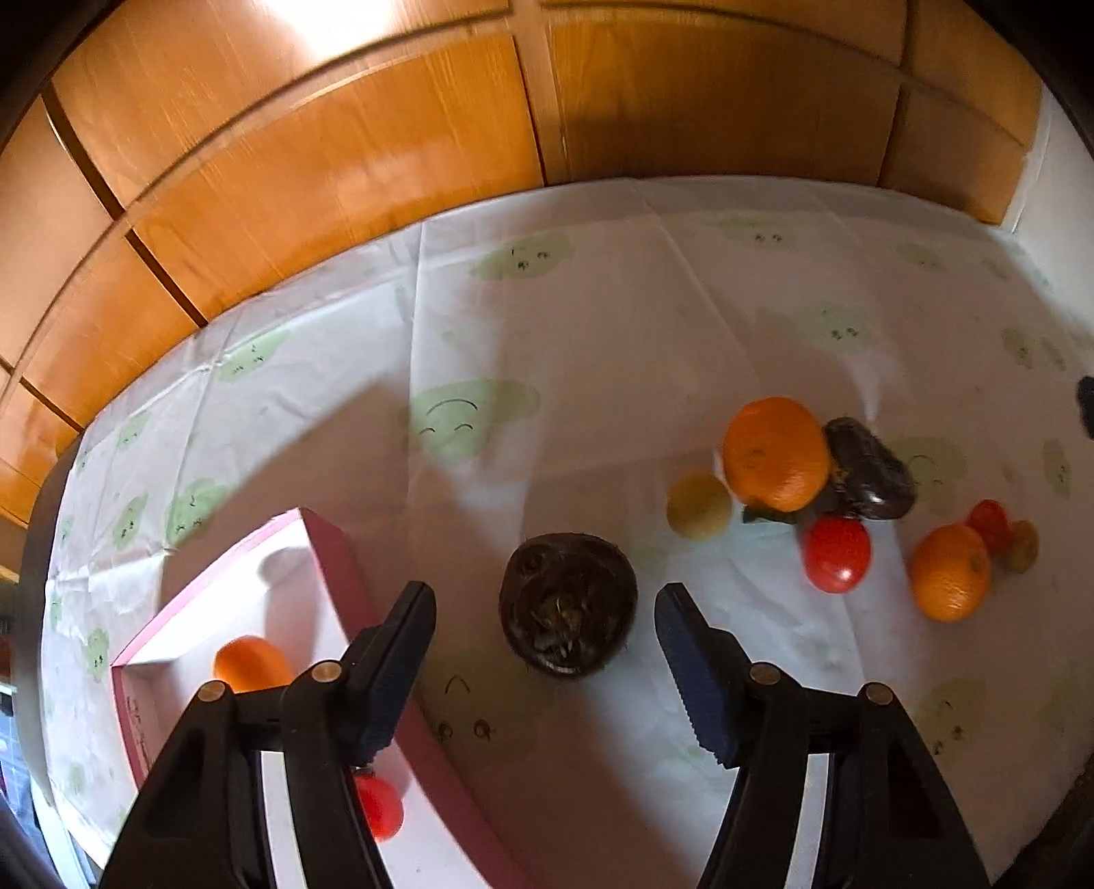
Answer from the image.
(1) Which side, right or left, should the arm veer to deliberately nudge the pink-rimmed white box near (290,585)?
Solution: left
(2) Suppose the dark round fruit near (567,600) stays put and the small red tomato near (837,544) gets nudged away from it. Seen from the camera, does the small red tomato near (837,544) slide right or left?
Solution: right
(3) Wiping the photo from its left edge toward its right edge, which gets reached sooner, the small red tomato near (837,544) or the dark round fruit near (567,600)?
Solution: the dark round fruit
